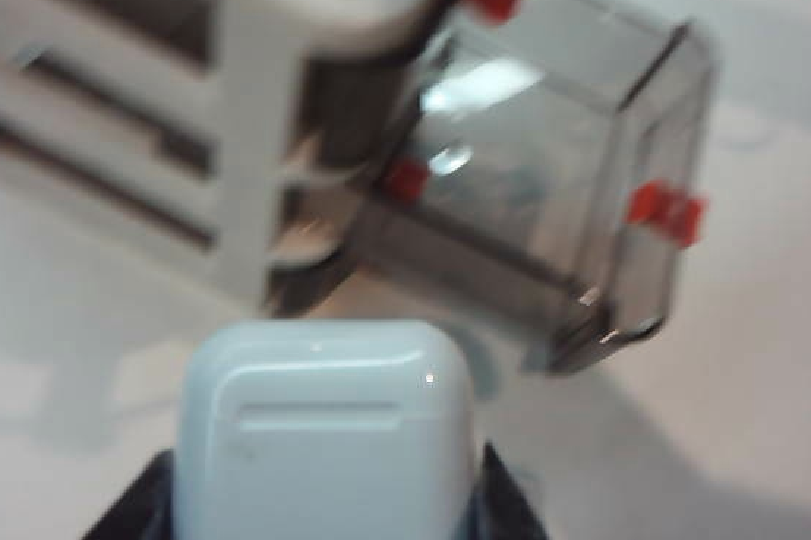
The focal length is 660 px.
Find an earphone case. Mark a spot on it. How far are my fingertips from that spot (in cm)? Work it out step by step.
Where the fingertips would meet: at (328, 480), depth ~ 9.5 cm
Earphone case: at (327, 447), depth ~ 9.8 cm
Ahead = object depth - fingertip depth = 9.8 - 9.5 = 0.3 cm
Right of the fingertips ~ 0.0 cm
Down from the fingertips ~ -0.3 cm
Straight-line distance = sqrt(ahead**2 + right**2 + down**2) = sqrt(0.3**2 + 0.0**2 + (-0.3)**2) = 0.4 cm
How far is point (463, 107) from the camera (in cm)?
32.8
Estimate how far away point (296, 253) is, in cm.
21.3
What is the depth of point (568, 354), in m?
0.267
